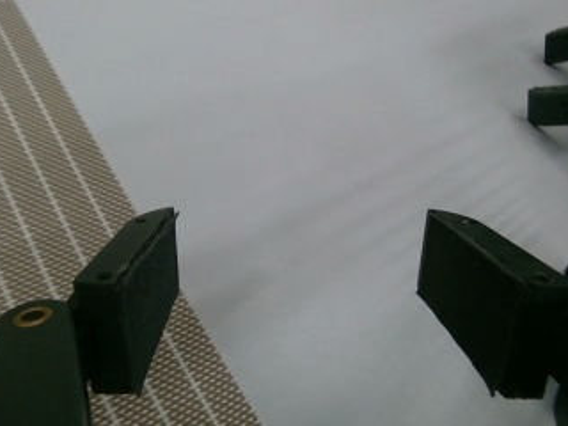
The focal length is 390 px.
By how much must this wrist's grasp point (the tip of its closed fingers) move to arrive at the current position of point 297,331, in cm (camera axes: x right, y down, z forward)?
(0.1, 3.8, 3.4)

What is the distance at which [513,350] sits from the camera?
0.236 ft

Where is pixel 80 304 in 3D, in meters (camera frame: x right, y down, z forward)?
(-0.037, 0.016, 0.067)

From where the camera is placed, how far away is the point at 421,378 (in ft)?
0.501

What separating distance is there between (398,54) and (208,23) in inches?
4.85

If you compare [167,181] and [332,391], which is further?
[167,181]

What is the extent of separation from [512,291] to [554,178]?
0.207 meters

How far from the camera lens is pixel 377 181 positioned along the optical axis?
0.196 m

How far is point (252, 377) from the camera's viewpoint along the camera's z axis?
135 millimetres

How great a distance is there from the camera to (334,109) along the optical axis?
8.37 inches

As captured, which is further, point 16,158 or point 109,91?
point 109,91

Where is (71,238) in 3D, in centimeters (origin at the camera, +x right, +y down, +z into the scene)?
(-7.9, 1.0, 14.0)

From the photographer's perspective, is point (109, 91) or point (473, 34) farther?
point (473, 34)

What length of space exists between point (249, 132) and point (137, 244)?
4.66 inches

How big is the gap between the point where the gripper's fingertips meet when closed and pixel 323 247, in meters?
0.057

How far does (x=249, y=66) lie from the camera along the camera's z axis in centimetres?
21.0

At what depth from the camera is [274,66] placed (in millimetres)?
215

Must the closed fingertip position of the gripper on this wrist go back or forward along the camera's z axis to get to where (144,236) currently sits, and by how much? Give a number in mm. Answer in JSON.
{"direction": "back", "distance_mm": 30}

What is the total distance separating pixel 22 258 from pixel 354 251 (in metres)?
0.130

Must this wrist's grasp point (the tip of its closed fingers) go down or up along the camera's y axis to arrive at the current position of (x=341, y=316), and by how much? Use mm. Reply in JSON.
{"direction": "down", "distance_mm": 34}

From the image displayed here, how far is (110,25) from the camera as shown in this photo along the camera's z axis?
19.6cm

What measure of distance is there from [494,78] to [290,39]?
148mm

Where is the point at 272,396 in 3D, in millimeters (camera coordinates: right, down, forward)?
(-4, 64, 134)

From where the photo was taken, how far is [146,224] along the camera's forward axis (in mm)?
89

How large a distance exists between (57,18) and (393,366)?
0.743 feet

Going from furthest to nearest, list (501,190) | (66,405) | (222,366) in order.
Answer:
(501,190), (222,366), (66,405)

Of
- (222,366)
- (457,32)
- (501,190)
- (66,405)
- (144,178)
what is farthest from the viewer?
(457,32)
